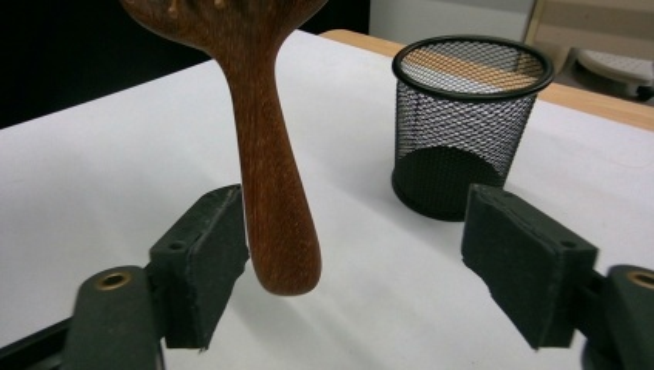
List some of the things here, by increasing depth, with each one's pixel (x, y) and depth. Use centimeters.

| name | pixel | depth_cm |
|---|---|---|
| brown wooden spoon | [246, 37] | 11.5 |
| black mesh pen holder | [465, 104] | 17.7 |

